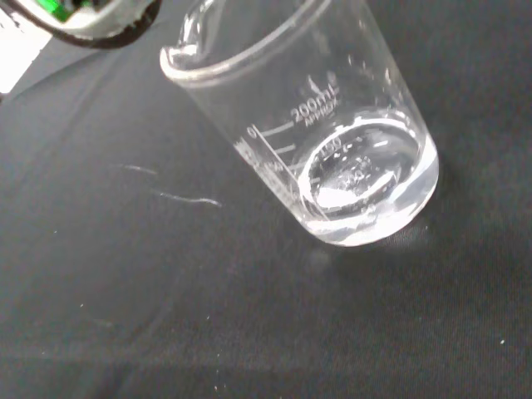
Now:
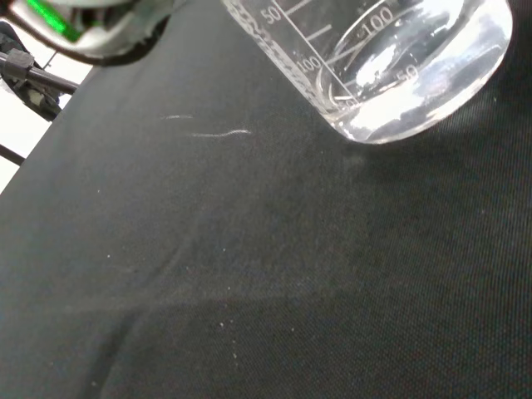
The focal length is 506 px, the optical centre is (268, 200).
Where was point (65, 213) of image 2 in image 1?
[16, 249]
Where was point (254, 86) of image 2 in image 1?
[219, 156]
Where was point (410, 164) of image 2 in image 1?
[365, 268]
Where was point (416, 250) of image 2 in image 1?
[373, 343]
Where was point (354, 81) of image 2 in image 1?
[328, 206]
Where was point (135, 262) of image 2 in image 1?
[115, 317]
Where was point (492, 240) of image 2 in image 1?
[427, 343]
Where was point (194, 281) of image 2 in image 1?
[182, 344]
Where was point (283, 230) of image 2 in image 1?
[262, 308]
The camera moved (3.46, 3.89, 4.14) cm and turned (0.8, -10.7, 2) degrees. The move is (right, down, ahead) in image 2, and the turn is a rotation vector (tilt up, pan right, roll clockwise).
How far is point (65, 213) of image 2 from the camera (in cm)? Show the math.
Match in image 1: (16, 249)
Lens distortion: small
Without the rotation = (16, 249) rotated by (-0.8, 10.7, -2) degrees = (127, 259)
Parallax in x = 127 - 65 = 62 px
Pixels from centre = 127 - 268 = -141 px
Depth = (focal length * move right - pixels from centre * move ahead) / parallax = (506 * 3.46 - (-141) * 4.14) / 62 = (1750.76 - (-583.74)) / 62 = 2334.5 / 62 = 37.7 cm
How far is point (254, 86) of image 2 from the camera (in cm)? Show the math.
Match in image 1: (219, 156)
Lens distortion: small
Without the rotation = (219, 156) rotated by (-0.8, 10.7, -2) degrees = (312, 163)
Parallax in y = 163 - 86 = 77 px
Pixels from centre = 163 - 200 = -37 px
Depth = (focal length * move down - pixels from centre * move ahead) / parallax = (506 * 3.89 - (-37) * 4.14) / 77 = (1968.34 - (-153.18)) / 77 = 2121.52 / 77 = 27.6 cm
